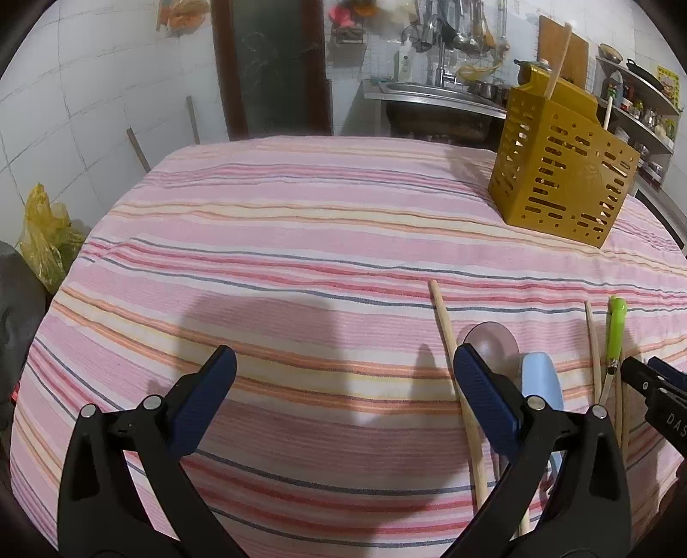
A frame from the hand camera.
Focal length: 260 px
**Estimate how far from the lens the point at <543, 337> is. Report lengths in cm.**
Maybe 13.4 centimeters.

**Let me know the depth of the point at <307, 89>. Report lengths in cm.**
Close to 119.8 centimeters.

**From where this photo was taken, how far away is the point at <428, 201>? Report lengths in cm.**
23.3 centimeters, roughly.

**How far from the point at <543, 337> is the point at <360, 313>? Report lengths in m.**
About 0.124 meters apart.

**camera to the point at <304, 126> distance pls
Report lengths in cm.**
Somewhere near 137.1 centimeters.

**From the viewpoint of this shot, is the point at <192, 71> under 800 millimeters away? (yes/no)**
No

